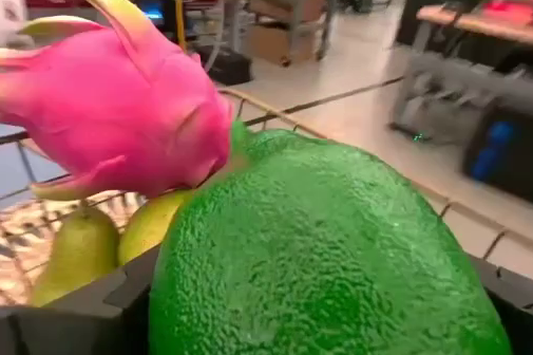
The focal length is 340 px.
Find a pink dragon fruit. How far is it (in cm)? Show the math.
Pixel: (122, 107)
Endpoints: (39, 148), (144, 15)
Span in the image = sqrt((144 - 39)^2 + (148 - 15)^2) = 169 px
True span ≈ 7.8 cm
Depth = focal length * true span / span in the image = 340 * 7.8 / 169 = 15.7 cm
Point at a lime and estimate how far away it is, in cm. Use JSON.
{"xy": [270, 302], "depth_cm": 5.5}
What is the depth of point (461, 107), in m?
2.561
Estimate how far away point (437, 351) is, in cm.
4.9
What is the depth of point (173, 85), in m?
0.153
